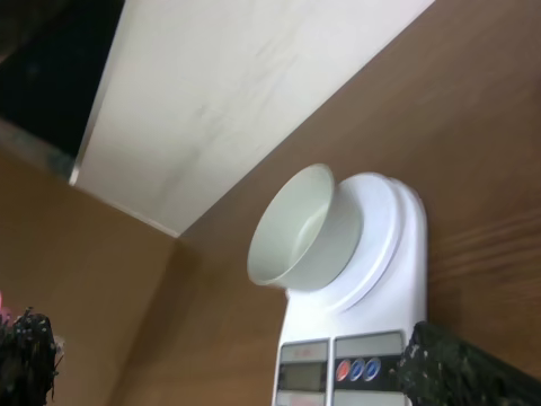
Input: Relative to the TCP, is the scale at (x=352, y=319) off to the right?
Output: yep
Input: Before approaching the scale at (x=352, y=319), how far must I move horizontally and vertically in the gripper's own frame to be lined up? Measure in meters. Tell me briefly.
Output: It's 0.092 m right and 0.132 m down.
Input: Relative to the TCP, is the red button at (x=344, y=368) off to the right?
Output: yep
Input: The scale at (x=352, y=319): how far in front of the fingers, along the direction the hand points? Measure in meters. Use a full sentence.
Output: Projected onto the approach axis, the distance from the fingertips to the scale at (x=352, y=319) comes to 0.153 m.
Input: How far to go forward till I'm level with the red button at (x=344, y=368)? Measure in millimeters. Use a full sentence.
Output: The remaining forward travel before the fingers are even with the red button at (x=344, y=368) is 127 mm.
